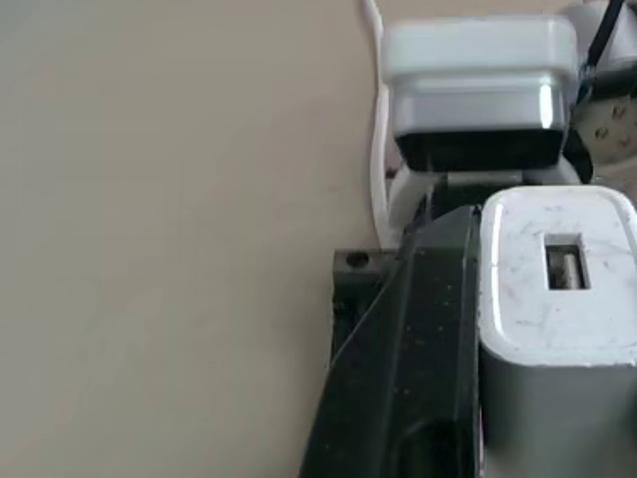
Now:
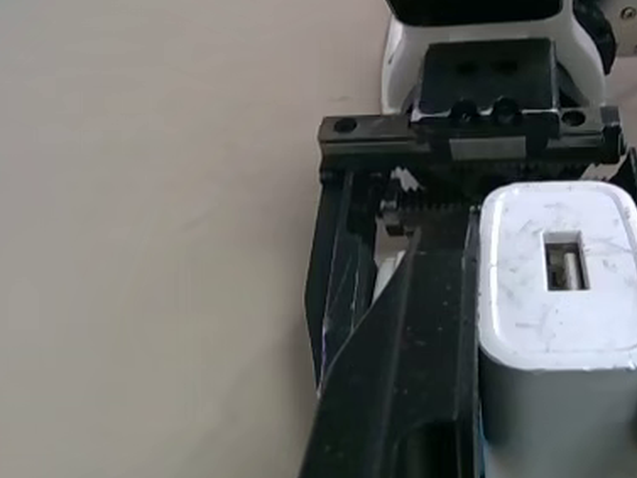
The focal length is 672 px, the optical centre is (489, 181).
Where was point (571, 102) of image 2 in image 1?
hidden
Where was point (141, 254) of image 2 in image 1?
[152, 354]
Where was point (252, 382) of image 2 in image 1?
out of view
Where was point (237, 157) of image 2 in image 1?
[237, 251]
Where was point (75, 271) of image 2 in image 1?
[90, 372]
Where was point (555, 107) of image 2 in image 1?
hidden
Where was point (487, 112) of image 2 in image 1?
hidden
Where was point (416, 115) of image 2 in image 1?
hidden
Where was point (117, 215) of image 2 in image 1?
[126, 312]
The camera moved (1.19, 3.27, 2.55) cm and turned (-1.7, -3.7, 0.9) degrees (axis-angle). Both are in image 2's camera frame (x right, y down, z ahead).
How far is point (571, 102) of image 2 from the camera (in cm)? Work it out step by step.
In image 1: hidden, so can't triangulate
Depth by eye ≈ 18.8 cm
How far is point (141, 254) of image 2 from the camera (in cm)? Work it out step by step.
In image 1: (152, 354)
Lens distortion: small
Without the rotation = (152, 354) rotated by (1.7, 3.7, -0.9) degrees = (209, 333)
Shift in y = 333 − 254 = 79 px
Pixels from centre = 333 − 181 = 152 px
Depth = (focal length × move down − pixels from centre × move ahead) / shift = (672 × 3.27 − 152 × 2.55) / 79 = (2197.44 − 387.6) / 79 = 1809.84 / 79 = 22.9 cm
